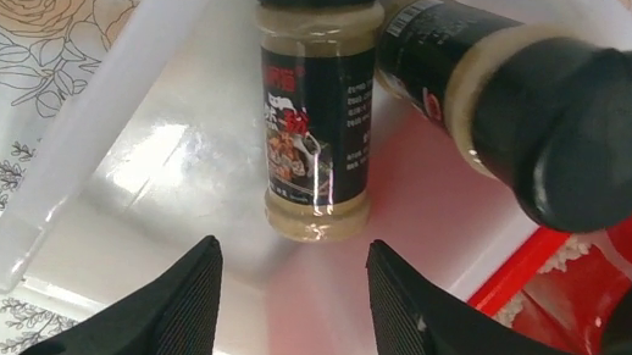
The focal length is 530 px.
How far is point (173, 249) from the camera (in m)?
0.217
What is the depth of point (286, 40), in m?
0.151
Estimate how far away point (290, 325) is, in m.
0.205
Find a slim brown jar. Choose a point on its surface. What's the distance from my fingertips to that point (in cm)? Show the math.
Where the fingertips would meet: at (296, 248), depth ≈ 14.9 cm
Slim brown jar: at (321, 12), depth ≈ 14.6 cm
Forward = object depth − fingertip depth = 14.6 − 14.9 = -0.3 cm
Right of the fingertips ≈ 0.7 cm
Down from the fingertips ≈ -6.6 cm
Total distance = √(forward² + right² + down²) = √((-0.3)² + 0.7² + (-6.6)²) = 6.6 cm
